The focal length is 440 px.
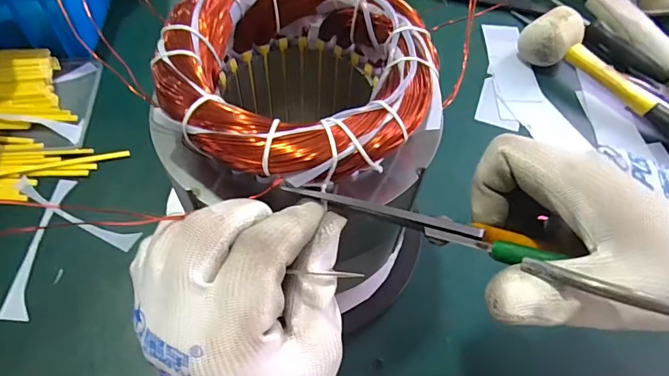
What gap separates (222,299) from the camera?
149 millimetres

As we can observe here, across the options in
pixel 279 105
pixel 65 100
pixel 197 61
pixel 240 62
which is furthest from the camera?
pixel 65 100

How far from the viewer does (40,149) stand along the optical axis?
0.39 m

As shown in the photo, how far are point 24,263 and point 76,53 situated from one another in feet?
0.74

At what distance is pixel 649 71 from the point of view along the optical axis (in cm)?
47.8

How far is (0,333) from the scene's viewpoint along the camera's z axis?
0.31 meters

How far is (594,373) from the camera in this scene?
1.053 feet

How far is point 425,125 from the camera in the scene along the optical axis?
0.20 metres

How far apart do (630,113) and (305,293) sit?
0.43 m

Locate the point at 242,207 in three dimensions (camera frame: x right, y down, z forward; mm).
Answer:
(-36, 8, 171)

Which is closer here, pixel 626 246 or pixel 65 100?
pixel 626 246

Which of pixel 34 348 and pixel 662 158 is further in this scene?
pixel 662 158

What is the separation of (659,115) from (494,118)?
15.4cm

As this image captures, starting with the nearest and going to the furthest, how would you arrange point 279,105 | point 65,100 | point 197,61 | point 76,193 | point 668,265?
1. point 668,265
2. point 197,61
3. point 279,105
4. point 76,193
5. point 65,100

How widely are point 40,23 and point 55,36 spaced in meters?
0.02

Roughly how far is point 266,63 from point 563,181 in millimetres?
178

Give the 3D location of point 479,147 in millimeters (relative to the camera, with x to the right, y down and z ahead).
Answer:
(142, -39, 432)

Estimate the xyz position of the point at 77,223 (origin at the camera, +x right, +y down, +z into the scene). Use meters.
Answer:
(-0.211, 0.029, 0.360)

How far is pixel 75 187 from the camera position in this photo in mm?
375

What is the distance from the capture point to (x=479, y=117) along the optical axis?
0.45 meters

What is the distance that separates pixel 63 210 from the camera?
36.3 centimetres

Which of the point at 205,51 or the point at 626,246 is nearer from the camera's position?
the point at 626,246

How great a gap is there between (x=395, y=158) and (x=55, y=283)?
277 mm
